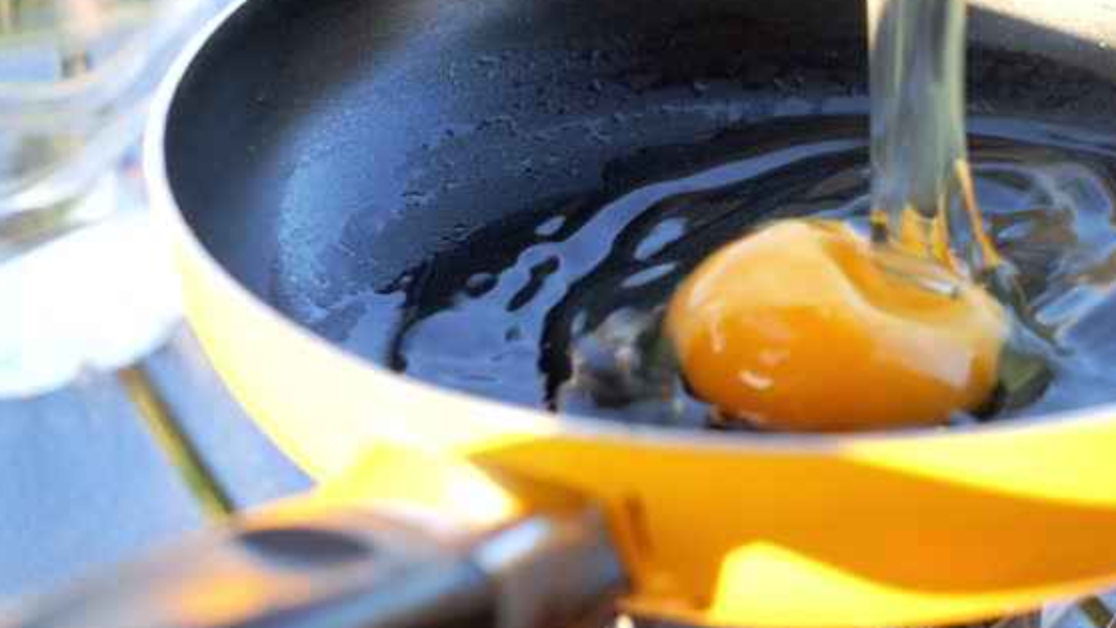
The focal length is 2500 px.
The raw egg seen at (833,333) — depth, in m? Approximately 0.342 m.
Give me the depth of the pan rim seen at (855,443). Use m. I'd estimate 0.278 m.
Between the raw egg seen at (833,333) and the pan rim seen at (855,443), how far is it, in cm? Roughly 6.5 cm.
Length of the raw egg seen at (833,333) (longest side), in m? Somewhere around 0.046 m.
